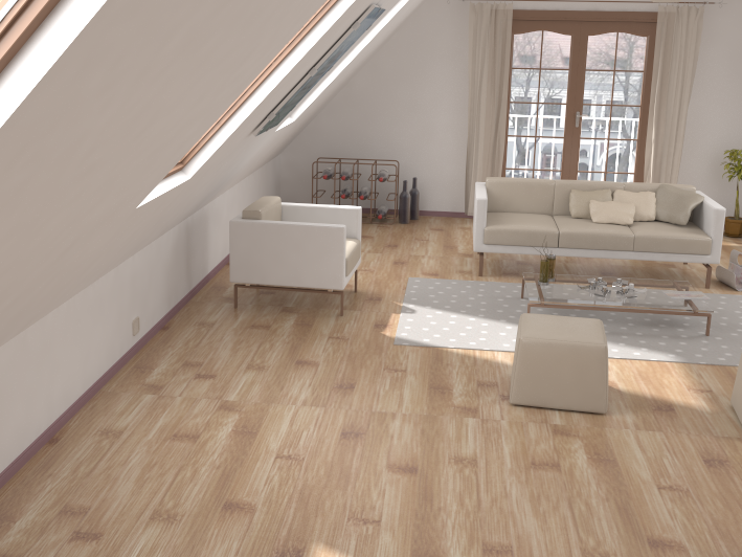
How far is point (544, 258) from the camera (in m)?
6.434
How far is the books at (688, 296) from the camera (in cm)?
632.2
